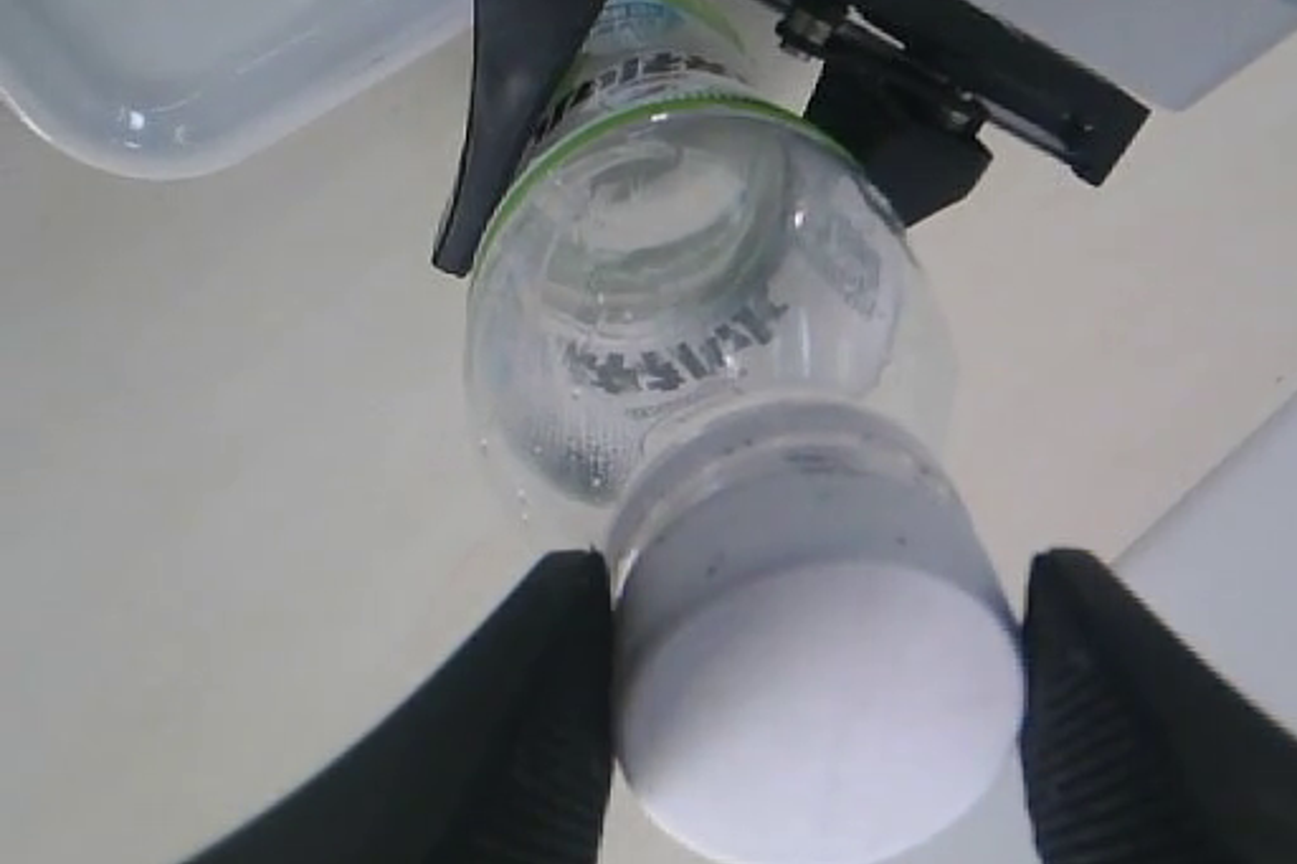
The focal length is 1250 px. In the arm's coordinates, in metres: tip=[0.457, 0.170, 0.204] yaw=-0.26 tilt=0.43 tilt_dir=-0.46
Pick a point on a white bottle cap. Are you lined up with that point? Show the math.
White bottle cap: at (778, 573)
Spot straight below the gripper: (417, 55)
Gap right in the image ≈ -0.010 m (measured parallel to the ground, though from here the point appears right of the landing spot)
Gap up in the image ≈ 0.019 m (measured parallel to the ground, though from here the point appears below the landing spot)
Image right, in the arm's axes = (cos(yaw), sin(yaw)) = (cos(-0.26), sin(-0.26)) = (0.966, -0.257)
Image up, in the arm's axes = (-sin(yaw), cos(yaw)) = (0.257, 0.966)
Move = gap right × image right + gap up × image up = -0.010 × (0.966, -0.257) + 0.019 × (0.257, 0.966) = (-0.005, 0.021) m
Target = tip + move = (0.457, 0.170) + (-0.005, 0.021) = (0.452, 0.191) m
Length of the move = √((-0.005)² + 0.021²) = 0.022 m
Lined up (within 0.02 m)? 0.022 ≥ 0.02, so no
